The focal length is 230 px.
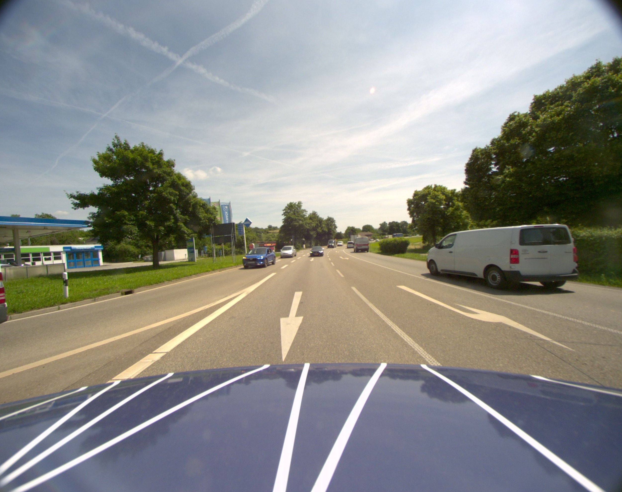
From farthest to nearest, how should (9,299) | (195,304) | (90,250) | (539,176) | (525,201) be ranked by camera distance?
(90,250), (525,201), (539,176), (195,304), (9,299)

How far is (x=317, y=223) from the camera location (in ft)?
258

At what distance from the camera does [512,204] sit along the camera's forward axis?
41.6ft

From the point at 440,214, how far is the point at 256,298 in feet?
96.6

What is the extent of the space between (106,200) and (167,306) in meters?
17.0

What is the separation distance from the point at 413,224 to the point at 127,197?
34.8 meters

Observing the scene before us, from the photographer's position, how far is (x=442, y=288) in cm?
810

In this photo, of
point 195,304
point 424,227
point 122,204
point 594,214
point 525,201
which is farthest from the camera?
point 424,227

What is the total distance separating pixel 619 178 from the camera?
33.4 feet

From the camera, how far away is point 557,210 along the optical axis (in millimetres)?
10966

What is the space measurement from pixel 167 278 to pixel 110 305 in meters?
4.40

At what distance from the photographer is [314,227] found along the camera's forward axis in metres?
79.5

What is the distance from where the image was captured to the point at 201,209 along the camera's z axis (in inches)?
920

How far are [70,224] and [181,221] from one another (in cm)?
1201

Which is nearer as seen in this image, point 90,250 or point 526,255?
point 526,255

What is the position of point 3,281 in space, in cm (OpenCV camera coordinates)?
(-575, 66, 414)

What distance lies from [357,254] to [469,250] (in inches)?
979

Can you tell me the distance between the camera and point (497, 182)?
494 inches

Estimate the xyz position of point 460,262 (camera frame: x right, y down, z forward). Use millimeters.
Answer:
(5374, 615, 8233)

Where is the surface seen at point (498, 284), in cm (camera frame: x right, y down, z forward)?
(547, 113, 668)

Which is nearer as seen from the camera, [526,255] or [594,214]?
[526,255]

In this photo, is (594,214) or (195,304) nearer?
(195,304)

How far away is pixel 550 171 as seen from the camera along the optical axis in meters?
10.6
